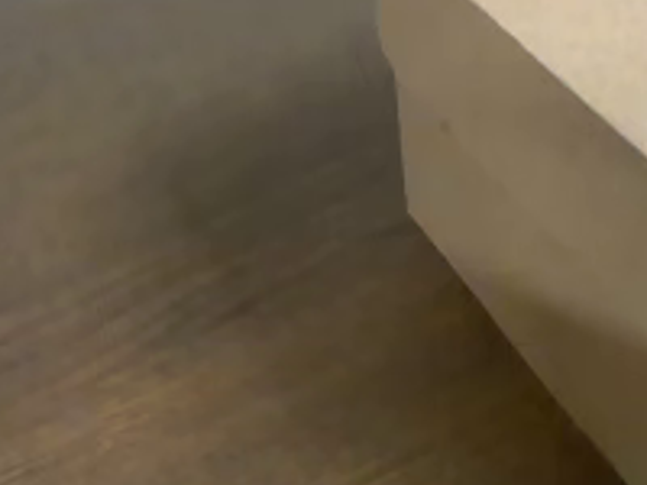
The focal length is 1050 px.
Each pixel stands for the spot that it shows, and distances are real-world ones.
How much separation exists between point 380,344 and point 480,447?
0.041 metres

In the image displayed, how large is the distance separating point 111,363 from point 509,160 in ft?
0.420

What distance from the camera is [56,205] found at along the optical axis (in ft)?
1.084

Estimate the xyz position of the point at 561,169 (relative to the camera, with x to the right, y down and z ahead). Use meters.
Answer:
(0.046, -0.014, 0.199)

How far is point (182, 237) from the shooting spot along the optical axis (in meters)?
0.314

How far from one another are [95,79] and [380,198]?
119 millimetres

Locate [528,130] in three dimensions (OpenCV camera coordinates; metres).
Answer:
(0.041, -0.022, 0.205)

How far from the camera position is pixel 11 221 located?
328mm

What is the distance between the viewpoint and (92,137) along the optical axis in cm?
34.9

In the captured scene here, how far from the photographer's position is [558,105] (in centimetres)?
19.0

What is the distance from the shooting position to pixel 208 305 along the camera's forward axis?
0.296m

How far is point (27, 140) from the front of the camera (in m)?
0.352

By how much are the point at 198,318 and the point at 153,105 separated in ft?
0.310

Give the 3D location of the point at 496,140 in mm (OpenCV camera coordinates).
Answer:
(37, -22, 221)

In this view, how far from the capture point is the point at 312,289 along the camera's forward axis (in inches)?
11.64

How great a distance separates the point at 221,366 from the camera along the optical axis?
282mm

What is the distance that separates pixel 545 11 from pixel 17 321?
17.6 cm

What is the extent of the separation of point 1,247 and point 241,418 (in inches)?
3.95
